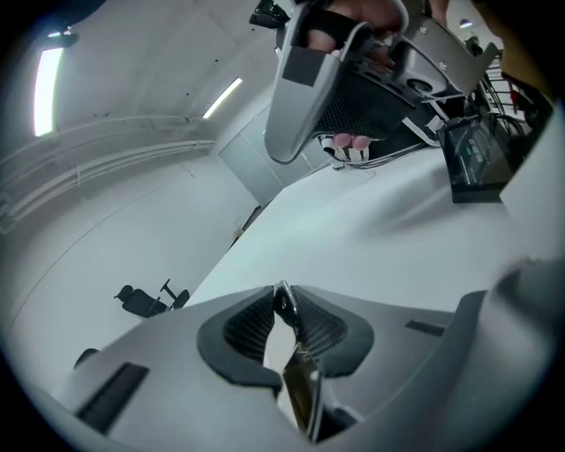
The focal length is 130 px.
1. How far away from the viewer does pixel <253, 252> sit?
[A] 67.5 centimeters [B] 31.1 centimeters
[B]
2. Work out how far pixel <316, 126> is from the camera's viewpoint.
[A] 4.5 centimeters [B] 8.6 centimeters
[B]
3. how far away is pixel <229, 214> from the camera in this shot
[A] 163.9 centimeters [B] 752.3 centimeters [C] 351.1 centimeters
[C]
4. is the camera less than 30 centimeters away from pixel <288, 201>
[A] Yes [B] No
[B]
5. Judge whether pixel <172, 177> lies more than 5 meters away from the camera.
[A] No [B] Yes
[A]
